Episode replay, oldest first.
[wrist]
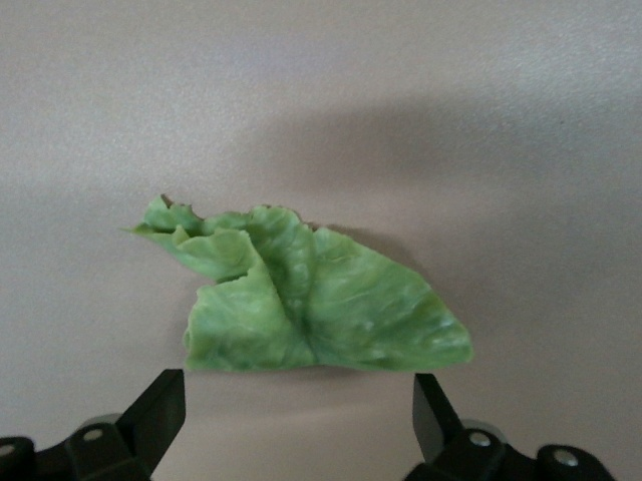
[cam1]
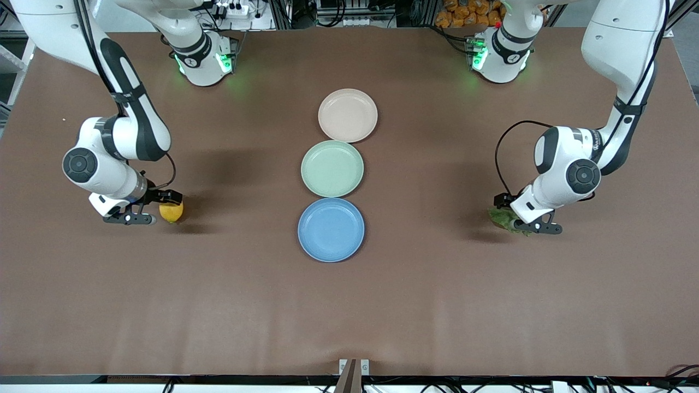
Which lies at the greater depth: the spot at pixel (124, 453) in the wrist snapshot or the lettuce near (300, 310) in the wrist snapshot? the lettuce near (300, 310) in the wrist snapshot
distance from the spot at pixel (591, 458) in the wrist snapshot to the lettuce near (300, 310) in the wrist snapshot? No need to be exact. 10cm
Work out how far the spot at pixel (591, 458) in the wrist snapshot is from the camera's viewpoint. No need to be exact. 10cm
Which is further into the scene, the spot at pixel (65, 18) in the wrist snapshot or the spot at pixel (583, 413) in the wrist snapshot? the spot at pixel (583, 413) in the wrist snapshot
